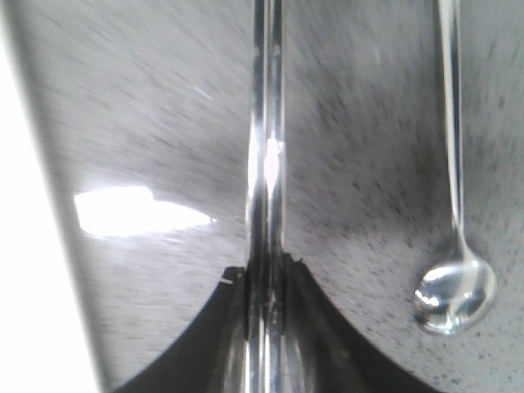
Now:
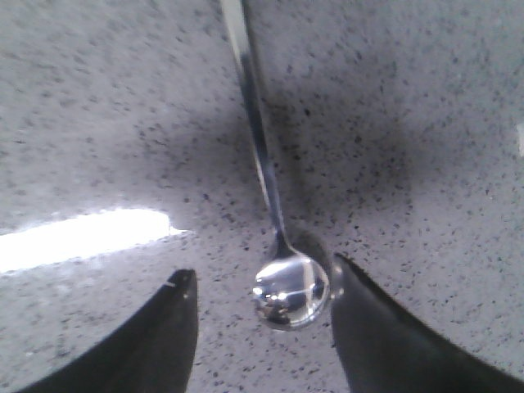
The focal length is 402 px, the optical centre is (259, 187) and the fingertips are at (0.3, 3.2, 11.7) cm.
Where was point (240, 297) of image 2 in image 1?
[394, 294]
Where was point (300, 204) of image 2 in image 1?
[476, 203]
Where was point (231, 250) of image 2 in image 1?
[393, 244]
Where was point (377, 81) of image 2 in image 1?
out of view
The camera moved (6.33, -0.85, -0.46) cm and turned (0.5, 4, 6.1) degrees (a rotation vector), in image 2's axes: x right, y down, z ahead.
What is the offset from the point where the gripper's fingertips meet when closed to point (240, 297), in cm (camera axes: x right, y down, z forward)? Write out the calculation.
In image 1: (394, 294)
Lens distortion: small
Without the rotation = (394, 294) rotated by (-0.5, -4, -6.1) degrees = (374, 282)
Disparity in x = 374 - 240 = 134 px
Pixels from centre = 374 - 259 = 115 px
Depth = (focal length * move right - pixels from centre * move ahead) / disparity = (402 * 6.33 - 115 * (-0.46)) / 134 = (2544.66 - (-52.9)) / 134 = 2597.56 / 134 = 19.4 cm
Right of the camera = (x - centre x) * depth / focal length = (240 - 259) * 19.4 / 402 = -0.9 cm
Down from the camera = (y - centre y) * depth / focal length = (297 - 187) * 19.4 / 402 = 5.3 cm
Offset = (right, down, depth) - fingertips = (-0.9, 5.3, 19.4) - (0.3, 3.2, 11.7) = (-1.2, 2.1, 7.7) cm
Between the fingers? no
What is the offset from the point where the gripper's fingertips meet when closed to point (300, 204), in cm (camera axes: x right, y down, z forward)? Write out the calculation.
In image 1: (476, 203)
Lens distortion: small
Without the rotation = (476, 203) rotated by (-0.5, -4, -6.1) degrees = (442, 185)
Disparity in x = 442 - 300 = 142 px
Pixels from centre = 442 - 259 = 183 px
Depth = (focal length * move right - pixels from centre * move ahead) / disparity = (402 * 6.33 - 183 * (-0.46)) / 142 = (2544.66 - (-84.18)) / 142 = 2628.84 / 142 = 18.5 cm
Right of the camera = (x - centre x) * depth / focal length = (300 - 259) * 18.5 / 402 = 1.9 cm
Down from the camera = (y - centre y) * depth / focal length = (204 - 187) * 18.5 / 402 = 0.8 cm
Offset = (right, down, depth) - fingertips = (1.9, 0.8, 18.5) - (0.3, 3.2, 11.7) = (1.6, -2.4, 6.8) cm
Between the fingers? no
